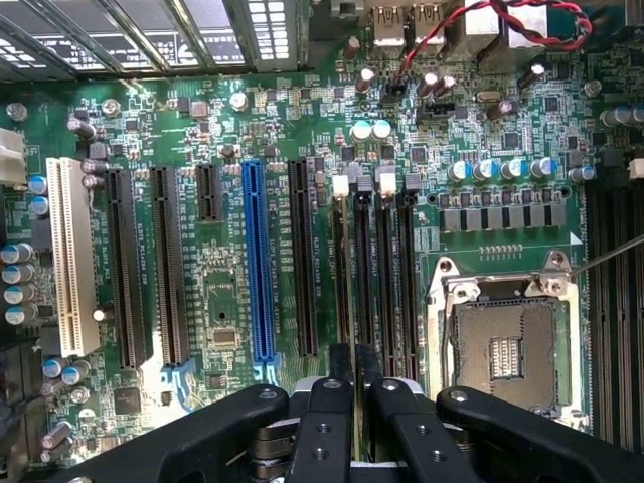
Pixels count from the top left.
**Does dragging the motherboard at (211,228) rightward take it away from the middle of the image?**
no

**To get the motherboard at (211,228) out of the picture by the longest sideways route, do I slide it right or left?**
right

